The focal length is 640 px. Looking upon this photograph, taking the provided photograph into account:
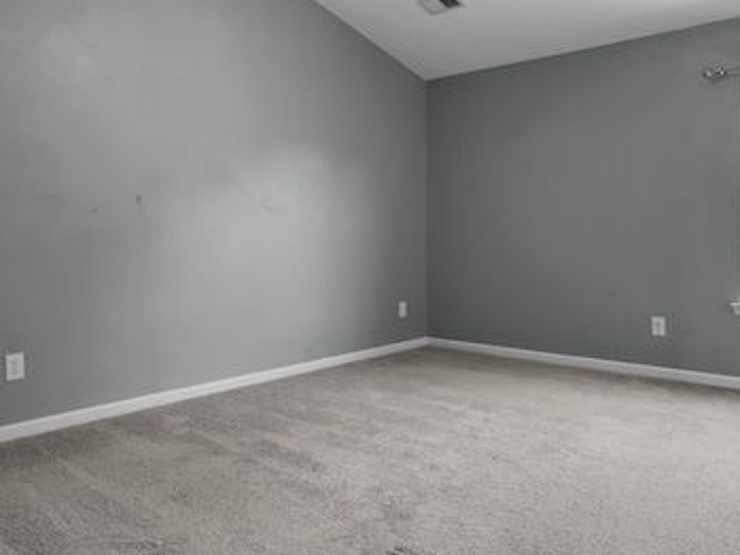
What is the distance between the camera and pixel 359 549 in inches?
82.8

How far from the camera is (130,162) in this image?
369 cm

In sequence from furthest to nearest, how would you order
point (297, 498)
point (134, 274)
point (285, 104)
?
point (285, 104) → point (134, 274) → point (297, 498)

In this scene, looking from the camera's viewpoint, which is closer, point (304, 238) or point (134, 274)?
point (134, 274)

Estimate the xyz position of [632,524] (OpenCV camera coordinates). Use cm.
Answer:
(91, 84, 226)

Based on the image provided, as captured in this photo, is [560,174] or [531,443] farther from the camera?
[560,174]

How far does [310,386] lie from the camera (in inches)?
170

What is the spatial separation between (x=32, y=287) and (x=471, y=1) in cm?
330

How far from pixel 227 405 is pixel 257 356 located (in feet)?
2.01

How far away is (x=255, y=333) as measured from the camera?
4.41 metres

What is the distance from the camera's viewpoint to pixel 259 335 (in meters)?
4.44

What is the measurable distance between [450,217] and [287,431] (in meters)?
2.85

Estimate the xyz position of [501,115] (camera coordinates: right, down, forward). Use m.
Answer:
(1.08, -1.34, 5.20)

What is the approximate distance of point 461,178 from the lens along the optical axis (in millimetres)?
5524

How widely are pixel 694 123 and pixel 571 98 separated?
916 mm

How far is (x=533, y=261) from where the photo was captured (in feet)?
16.7

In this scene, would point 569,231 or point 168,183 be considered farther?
point 569,231

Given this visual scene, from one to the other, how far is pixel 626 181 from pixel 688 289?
860 millimetres

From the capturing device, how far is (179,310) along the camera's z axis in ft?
13.0

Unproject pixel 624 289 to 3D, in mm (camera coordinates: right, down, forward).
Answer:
(1833, 74, 4629)

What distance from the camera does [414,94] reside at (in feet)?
18.4

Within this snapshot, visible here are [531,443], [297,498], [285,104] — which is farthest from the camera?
[285,104]

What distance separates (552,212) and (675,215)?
907mm
